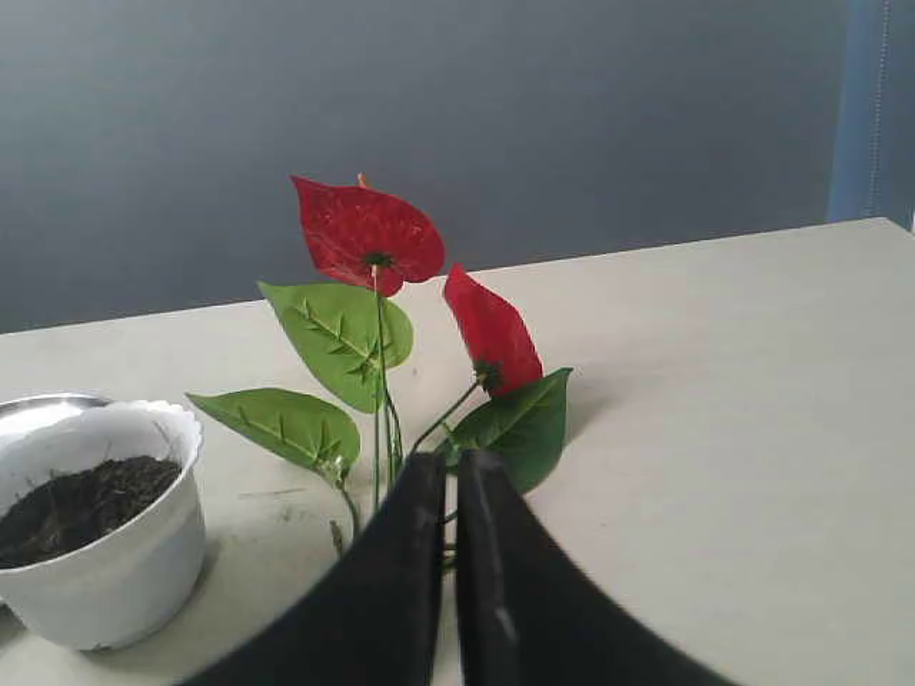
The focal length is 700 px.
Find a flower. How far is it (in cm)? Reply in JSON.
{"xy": [376, 236], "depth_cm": 45.4}
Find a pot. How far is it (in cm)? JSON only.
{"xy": [102, 550], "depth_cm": 30.8}
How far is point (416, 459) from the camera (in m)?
0.11
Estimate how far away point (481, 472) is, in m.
0.11
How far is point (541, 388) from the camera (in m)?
0.47
